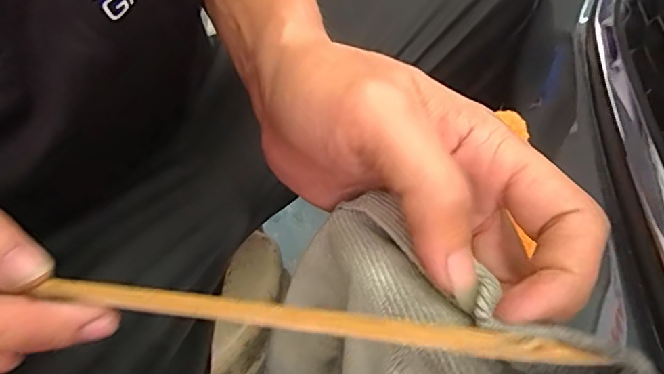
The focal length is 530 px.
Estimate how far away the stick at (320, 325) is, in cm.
16.6
